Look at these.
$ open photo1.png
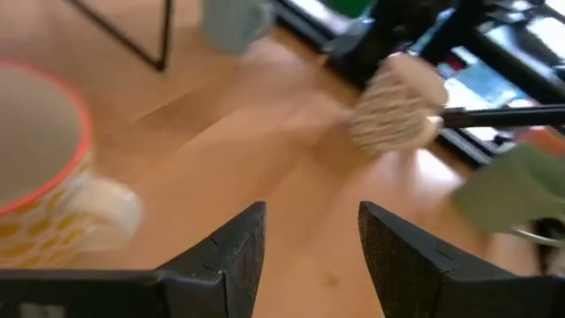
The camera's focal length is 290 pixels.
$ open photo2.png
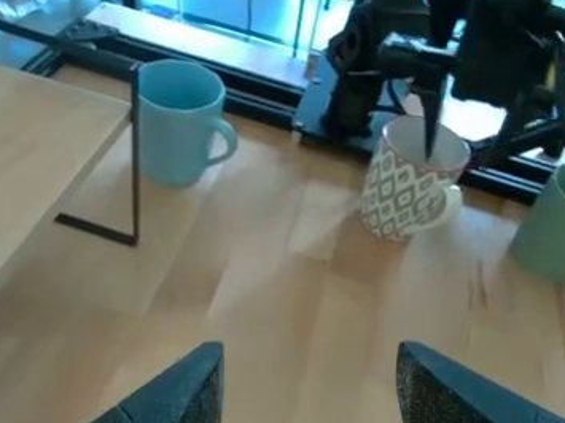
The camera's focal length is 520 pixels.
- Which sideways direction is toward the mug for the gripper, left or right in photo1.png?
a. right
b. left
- a.
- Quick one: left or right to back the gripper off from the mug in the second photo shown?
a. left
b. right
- b.
